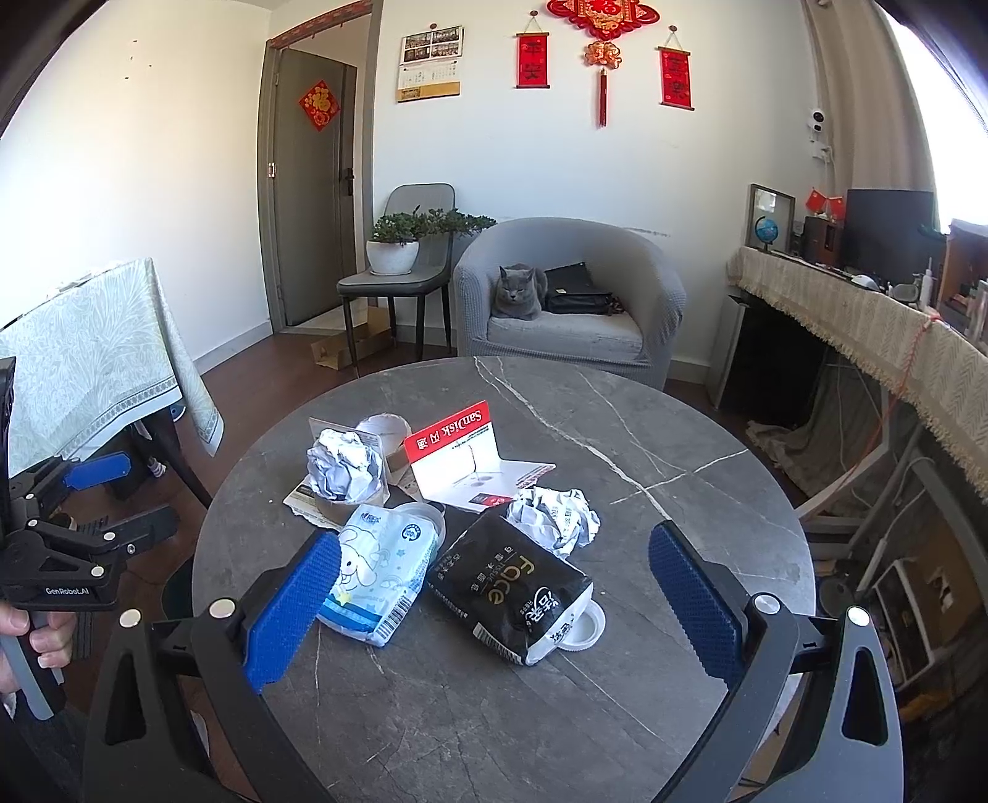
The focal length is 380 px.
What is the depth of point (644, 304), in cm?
108.6
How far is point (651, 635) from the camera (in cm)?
17.1
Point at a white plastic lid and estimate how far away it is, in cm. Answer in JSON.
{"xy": [588, 628], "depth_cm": 17.6}
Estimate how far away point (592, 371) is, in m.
0.460
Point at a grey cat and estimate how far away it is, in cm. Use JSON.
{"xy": [523, 288], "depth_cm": 106.5}
